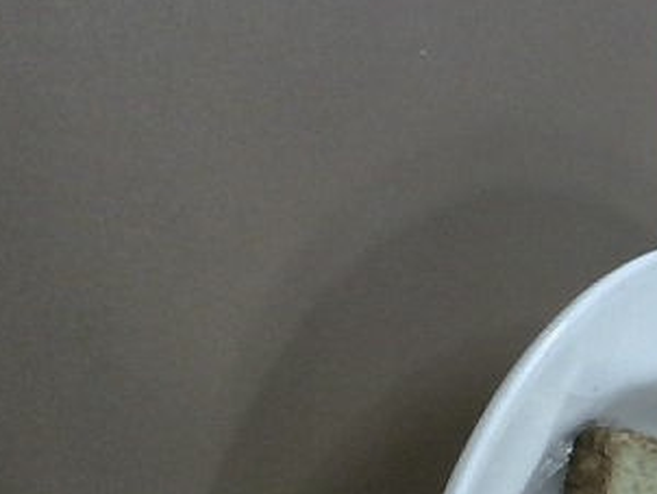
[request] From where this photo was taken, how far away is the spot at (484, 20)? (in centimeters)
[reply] Roughly 23.6 cm from the viewpoint.
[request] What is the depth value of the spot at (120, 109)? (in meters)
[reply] It's 0.171 m away.
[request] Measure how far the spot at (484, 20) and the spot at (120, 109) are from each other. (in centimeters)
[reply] Roughly 10.0 cm.
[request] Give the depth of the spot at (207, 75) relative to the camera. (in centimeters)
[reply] It's 18.3 cm away.
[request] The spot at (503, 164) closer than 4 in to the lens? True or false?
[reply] false
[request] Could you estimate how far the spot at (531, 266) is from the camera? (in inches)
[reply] I'd say 9.4 in.
